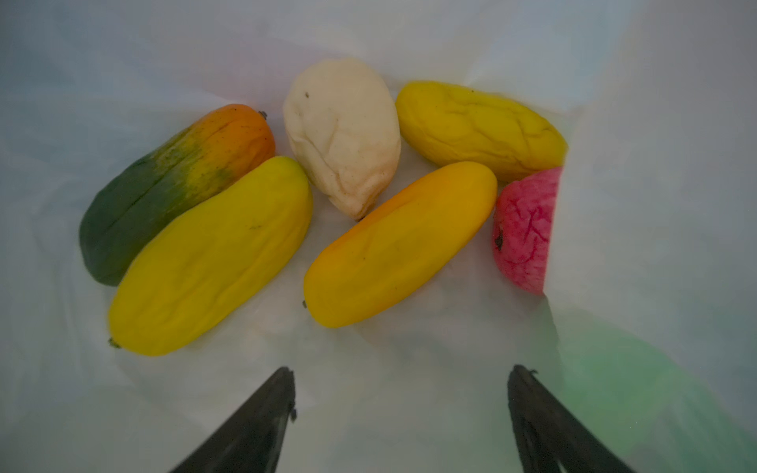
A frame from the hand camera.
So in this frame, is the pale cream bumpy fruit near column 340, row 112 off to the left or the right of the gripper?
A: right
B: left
B
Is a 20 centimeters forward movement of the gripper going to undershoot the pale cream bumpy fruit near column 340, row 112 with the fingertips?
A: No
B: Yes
A
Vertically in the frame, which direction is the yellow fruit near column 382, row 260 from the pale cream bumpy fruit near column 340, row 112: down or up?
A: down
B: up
A
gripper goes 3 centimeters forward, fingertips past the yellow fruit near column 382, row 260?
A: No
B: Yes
A
